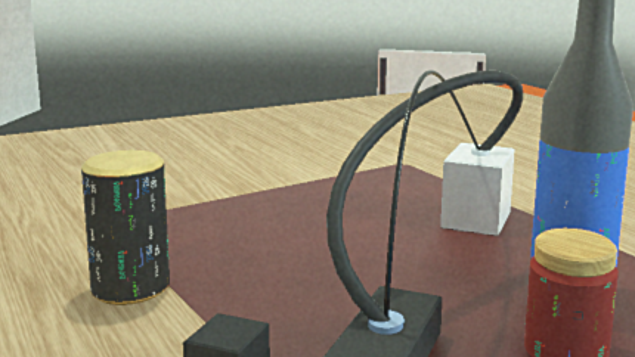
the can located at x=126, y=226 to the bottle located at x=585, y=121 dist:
38.9 cm
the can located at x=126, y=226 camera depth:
64.2 cm
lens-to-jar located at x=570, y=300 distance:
51.8 cm
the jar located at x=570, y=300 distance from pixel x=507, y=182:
30.6 cm
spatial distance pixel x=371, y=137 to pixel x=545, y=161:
15.0 cm
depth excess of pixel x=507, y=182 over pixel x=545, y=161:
21.1 cm
